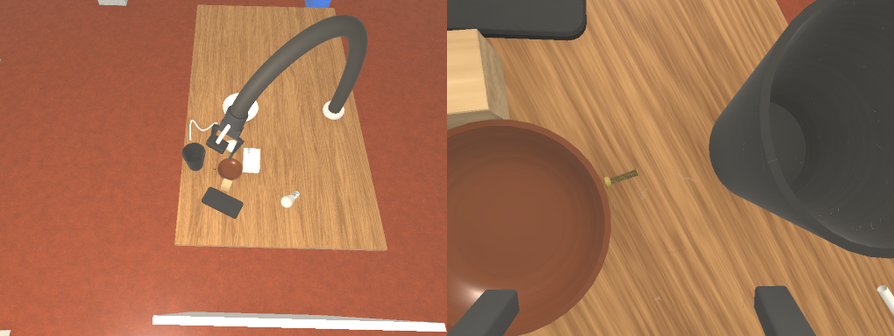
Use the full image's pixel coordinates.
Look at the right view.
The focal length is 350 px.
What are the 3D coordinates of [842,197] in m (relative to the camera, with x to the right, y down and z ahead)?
(0.079, 0.013, 0.160)

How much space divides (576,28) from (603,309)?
14.6 cm

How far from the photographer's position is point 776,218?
20.2cm

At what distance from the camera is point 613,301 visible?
18.3 cm

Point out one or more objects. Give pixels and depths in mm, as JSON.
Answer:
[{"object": "cube", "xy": [473, 79], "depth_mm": 144}, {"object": "cup", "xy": [818, 127], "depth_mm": 190}, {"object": "bolt", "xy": [619, 179], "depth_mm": 182}, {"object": "bowl", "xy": [522, 221], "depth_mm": 173}]

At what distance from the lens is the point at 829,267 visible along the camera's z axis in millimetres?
206

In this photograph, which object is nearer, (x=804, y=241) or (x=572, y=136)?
(x=572, y=136)

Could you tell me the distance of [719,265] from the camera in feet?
0.638

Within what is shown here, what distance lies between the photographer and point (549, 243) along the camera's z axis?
0.175 metres

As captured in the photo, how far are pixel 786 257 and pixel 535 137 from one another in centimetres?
15.2

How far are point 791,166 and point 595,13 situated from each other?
0.458 feet

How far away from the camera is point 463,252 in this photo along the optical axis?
16.7 centimetres

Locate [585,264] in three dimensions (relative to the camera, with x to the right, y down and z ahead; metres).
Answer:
(-0.041, 0.047, 0.167)

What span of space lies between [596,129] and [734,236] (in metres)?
0.097

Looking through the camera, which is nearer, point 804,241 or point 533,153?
point 533,153

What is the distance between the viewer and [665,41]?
195mm

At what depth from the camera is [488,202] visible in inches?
6.71

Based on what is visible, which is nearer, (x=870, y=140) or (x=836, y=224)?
(x=836, y=224)
